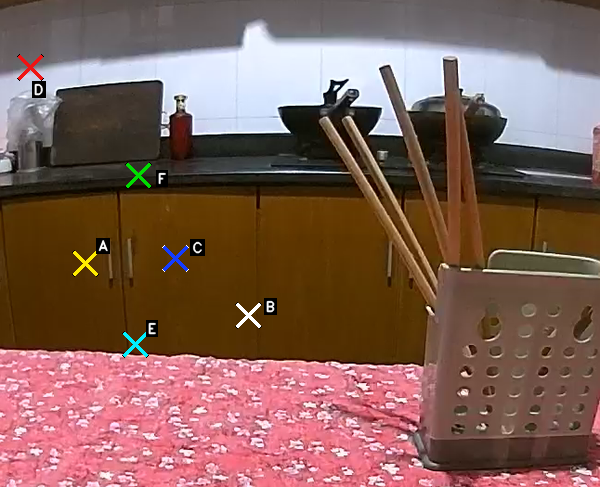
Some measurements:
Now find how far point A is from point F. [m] 0.29 metres
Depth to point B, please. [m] 1.58 metres
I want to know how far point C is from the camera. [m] 1.55 metres
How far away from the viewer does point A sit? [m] 1.55 metres
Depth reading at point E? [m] 1.60 metres
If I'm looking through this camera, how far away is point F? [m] 1.56 metres
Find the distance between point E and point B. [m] 0.35 metres
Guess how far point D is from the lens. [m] 2.03 metres
